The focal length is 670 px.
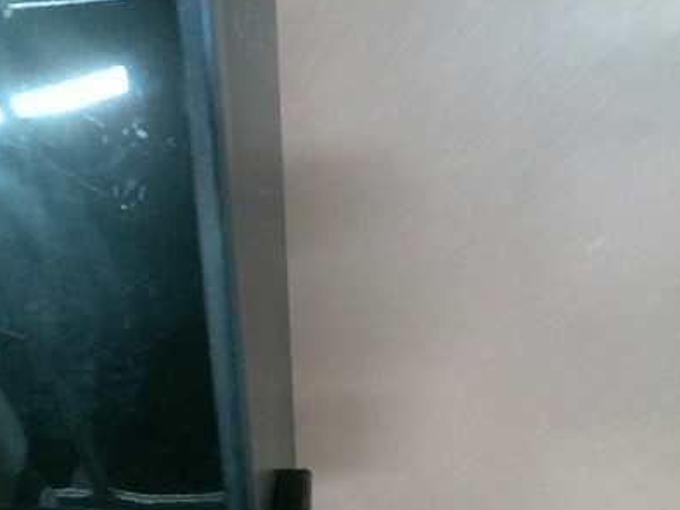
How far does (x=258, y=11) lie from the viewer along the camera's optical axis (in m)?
0.125

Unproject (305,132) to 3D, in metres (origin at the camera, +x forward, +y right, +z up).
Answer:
(0.211, -0.011, 0.039)

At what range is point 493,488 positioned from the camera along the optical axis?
234 mm

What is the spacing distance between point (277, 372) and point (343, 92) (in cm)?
10.2

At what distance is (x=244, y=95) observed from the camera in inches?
3.82

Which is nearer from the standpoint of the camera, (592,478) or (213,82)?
(213,82)

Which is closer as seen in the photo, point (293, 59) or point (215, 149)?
point (215, 149)

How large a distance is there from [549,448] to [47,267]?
6.88 inches

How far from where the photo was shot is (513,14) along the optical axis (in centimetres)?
20.2

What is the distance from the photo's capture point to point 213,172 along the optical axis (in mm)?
82

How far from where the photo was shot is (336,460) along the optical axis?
23.3cm

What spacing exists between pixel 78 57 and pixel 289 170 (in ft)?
0.229

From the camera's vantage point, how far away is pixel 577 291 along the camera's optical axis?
21.9 cm

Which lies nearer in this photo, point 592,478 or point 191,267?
point 191,267

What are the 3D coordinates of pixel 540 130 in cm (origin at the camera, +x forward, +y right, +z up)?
(20.9, 6.2, 3.8)

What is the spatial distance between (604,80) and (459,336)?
9.2 centimetres

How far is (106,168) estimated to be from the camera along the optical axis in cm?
19.2
